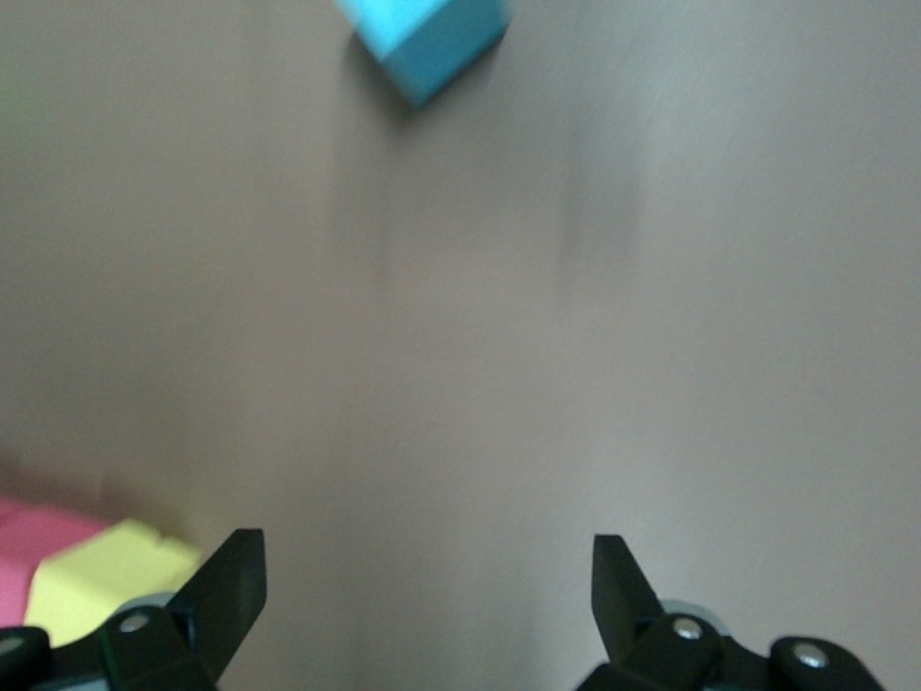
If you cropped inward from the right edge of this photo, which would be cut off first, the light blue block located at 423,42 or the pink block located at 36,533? the light blue block
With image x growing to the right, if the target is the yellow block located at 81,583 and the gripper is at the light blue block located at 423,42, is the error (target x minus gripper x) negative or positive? negative
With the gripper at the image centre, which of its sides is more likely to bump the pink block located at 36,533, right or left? left
